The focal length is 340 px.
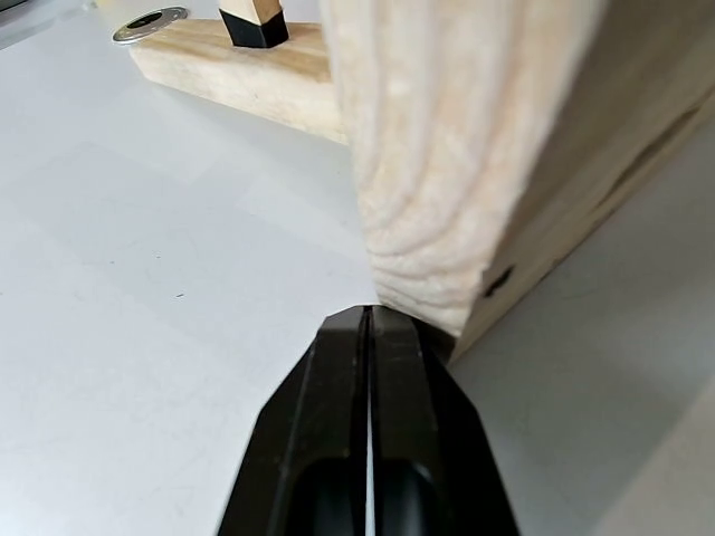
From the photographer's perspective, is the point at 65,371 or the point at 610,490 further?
the point at 65,371

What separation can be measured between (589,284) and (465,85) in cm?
8.0

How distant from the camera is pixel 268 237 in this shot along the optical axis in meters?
0.13

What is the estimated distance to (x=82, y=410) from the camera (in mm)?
101

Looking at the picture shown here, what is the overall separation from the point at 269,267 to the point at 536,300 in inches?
3.44

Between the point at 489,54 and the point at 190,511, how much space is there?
0.11 m

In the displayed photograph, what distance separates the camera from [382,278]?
0.08 meters

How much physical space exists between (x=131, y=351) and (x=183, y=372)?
2.2cm

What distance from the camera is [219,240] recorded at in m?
0.13

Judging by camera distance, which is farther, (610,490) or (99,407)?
(99,407)

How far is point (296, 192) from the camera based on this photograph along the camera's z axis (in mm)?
142

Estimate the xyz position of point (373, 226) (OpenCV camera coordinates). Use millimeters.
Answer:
(2, -13, 68)

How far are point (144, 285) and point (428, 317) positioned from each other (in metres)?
0.11

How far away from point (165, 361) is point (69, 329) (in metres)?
0.04

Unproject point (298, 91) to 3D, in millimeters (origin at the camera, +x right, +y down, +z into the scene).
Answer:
(-30, -91, 153)

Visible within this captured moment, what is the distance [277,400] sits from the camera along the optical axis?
0.06 m

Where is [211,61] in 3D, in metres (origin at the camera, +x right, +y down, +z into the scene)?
(-0.079, -0.119, 0.175)

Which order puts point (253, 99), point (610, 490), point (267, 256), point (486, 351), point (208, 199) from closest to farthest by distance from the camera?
point (610, 490), point (486, 351), point (267, 256), point (208, 199), point (253, 99)

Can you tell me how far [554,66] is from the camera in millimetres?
39

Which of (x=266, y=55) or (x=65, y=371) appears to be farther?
(x=266, y=55)

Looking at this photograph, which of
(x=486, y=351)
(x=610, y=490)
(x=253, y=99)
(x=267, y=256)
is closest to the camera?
(x=610, y=490)

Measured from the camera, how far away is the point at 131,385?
0.339 feet

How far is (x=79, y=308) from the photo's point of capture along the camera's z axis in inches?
4.84
